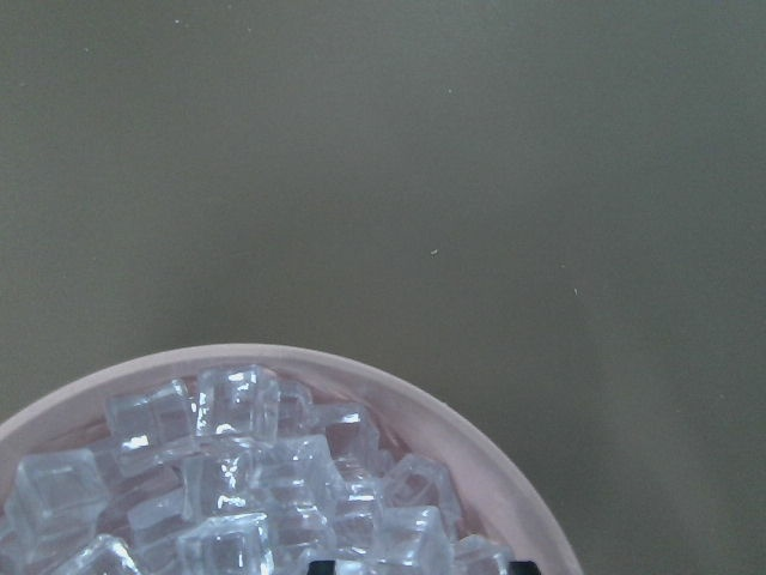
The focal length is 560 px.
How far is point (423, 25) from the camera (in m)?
0.274
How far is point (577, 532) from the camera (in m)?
0.252
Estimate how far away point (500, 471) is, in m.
0.157
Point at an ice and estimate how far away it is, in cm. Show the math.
Pixel: (224, 545)
Endpoints: (177, 543), (269, 543)
Size in pixels = 269 - 177 = 92 px
Real size ≈ 3.1 cm
Distance = focal length * real size / size in pixels = 560 * 3.1 / 92 = 18.9 cm
